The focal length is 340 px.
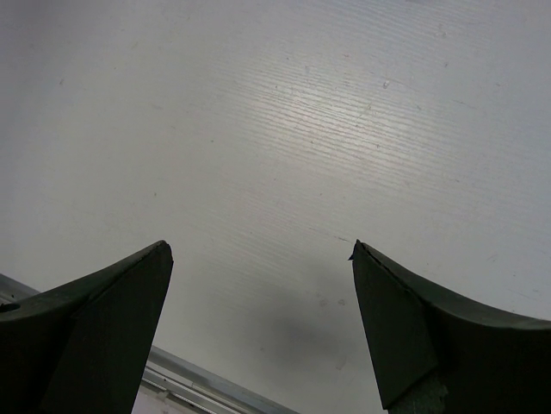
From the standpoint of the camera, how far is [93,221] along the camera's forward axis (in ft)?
1.042

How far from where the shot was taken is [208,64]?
0.292 m

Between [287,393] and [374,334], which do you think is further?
[287,393]

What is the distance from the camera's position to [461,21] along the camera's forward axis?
0.256 metres

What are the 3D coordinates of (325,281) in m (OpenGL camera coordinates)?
(0.042, -0.058, -0.281)

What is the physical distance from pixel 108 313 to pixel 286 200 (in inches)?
7.99

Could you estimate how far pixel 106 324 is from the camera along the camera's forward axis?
92mm

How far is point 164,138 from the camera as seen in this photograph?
302 millimetres

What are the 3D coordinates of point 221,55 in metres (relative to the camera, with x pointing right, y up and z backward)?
(-0.047, 0.135, -0.290)

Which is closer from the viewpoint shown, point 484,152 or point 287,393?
point 484,152

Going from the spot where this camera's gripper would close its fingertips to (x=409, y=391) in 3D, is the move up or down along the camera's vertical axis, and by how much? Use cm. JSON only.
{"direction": "down", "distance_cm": 3.0}

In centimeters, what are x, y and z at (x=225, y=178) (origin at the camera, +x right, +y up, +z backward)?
(-4.3, 2.9, -29.3)

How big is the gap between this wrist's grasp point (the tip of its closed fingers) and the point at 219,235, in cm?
15.3

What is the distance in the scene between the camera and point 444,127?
261 mm

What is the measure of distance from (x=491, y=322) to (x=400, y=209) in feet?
0.699

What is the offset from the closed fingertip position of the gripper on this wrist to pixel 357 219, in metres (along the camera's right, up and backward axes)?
(0.073, 0.011, -0.126)

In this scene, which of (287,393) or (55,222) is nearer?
(287,393)

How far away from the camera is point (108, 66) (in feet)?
1.013

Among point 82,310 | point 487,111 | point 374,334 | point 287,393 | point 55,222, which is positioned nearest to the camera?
point 82,310

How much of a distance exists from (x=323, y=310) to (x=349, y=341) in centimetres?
3.3

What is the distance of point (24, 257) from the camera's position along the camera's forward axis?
1.094ft

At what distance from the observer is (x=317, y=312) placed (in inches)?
11.17

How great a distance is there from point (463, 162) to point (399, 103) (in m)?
0.067

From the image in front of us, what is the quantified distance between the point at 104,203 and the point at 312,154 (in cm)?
19.8

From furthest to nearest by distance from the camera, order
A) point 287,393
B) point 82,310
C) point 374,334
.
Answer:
point 287,393 > point 374,334 > point 82,310

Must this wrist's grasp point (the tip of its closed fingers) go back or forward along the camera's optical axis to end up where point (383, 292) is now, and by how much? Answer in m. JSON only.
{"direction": "back", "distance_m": 0.041}

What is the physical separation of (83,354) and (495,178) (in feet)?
0.932
